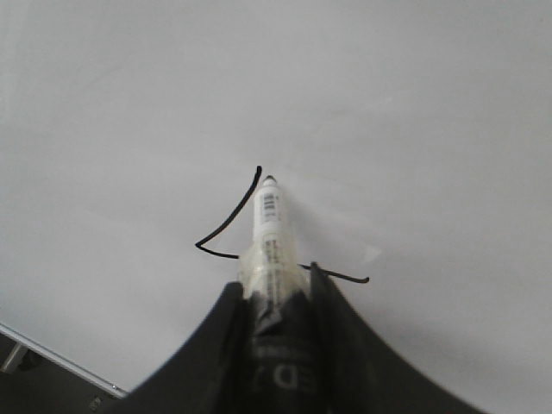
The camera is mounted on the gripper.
**Question:** Given point (203, 372) and point (355, 37), return the one farther from the camera. Reply in plain English.
**Answer:** That would be point (355, 37).

**Question:** distance from camera to point (419, 324)? Reply in plain English.
**Answer:** That's 235 mm.

**Question:** Say whether point (394, 384) is located less than 27 mm from the camera that shot this. (Y/N)
**Answer:** N

**Question:** Which sits in front relative to the camera, point (272, 314) or point (401, 227)? Reply in plain English.
**Answer:** The closer one is point (272, 314).

**Question:** How far does point (424, 215) lie from the point of view of this shot? Reply in plain English.
**Answer:** Estimated at 204 mm.

